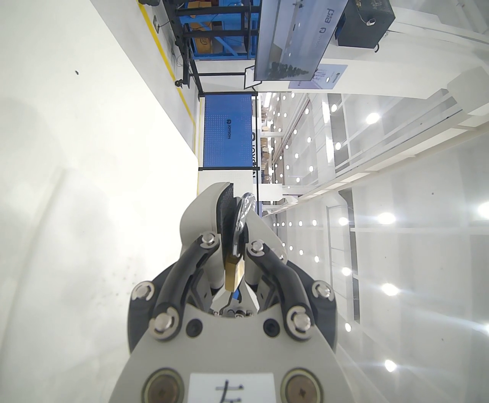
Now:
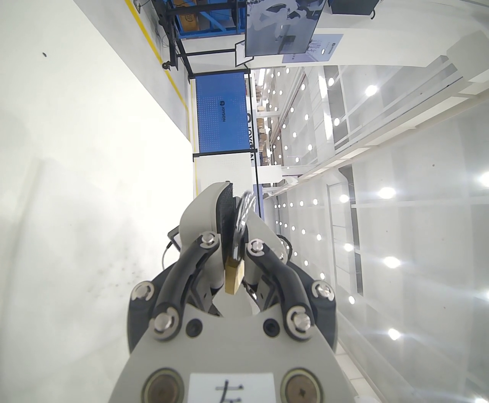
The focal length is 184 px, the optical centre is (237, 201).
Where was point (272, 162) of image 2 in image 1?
[274, 181]
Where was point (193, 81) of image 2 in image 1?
[203, 99]
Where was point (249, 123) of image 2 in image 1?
[253, 142]
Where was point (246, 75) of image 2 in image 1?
[253, 97]
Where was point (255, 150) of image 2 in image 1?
[257, 168]
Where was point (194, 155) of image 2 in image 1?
[199, 168]
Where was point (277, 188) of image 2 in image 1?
[276, 206]
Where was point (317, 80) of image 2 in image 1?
[320, 106]
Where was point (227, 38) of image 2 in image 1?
[237, 62]
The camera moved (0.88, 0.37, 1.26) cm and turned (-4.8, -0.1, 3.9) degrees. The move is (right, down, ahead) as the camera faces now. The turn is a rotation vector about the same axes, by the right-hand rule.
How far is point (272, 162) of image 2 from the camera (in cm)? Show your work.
Same point in image 1: (274, 181)
Lens distortion: small
Corrected for the turn = (274, 181) rotated by (4.8, 0.1, -3.9) degrees = (273, 163)
Shift in x = 273 - 272 = 1 px, too small to triangulate
Depth ≈ 627.0 cm
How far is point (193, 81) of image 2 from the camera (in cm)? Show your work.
Same point in image 1: (203, 99)
Lens distortion: small
Corrected for the turn = (203, 99) rotated by (4.8, 0.1, -3.9) degrees = (194, 81)
Shift in x = 194 - 193 = 1 px, too small to triangulate
Depth ≈ 315.7 cm
